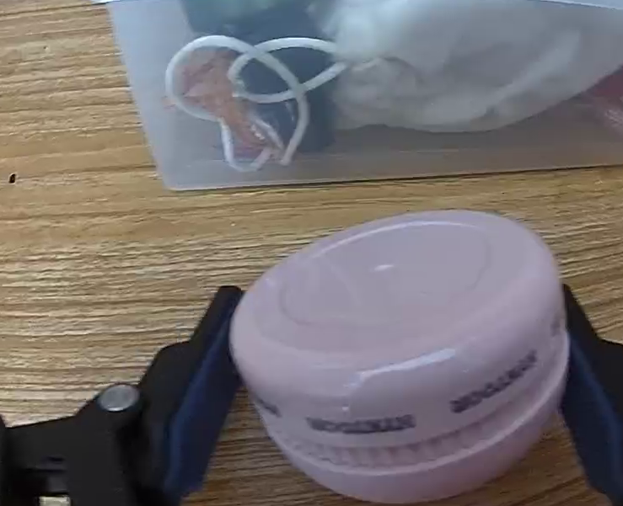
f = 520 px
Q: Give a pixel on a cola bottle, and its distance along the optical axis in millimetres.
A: I can't find the cola bottle in this picture.
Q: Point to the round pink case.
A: (401, 352)
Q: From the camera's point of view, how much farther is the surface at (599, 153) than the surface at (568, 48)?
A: 47 millimeters.
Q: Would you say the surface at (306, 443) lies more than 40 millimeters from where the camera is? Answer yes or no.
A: yes
